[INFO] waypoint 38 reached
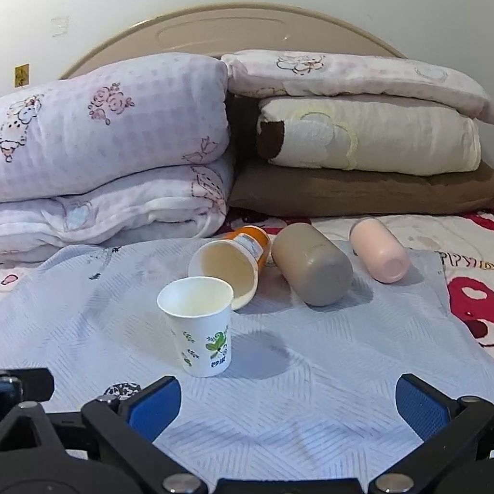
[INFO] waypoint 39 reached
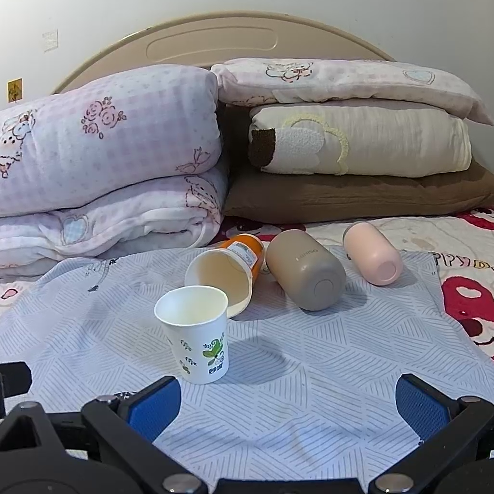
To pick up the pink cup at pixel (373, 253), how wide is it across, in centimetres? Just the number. 6.1
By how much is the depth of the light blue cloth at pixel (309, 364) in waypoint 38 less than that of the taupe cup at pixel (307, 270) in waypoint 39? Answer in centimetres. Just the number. 5.8
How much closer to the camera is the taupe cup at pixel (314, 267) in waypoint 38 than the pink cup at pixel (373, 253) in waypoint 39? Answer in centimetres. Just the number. 6.7
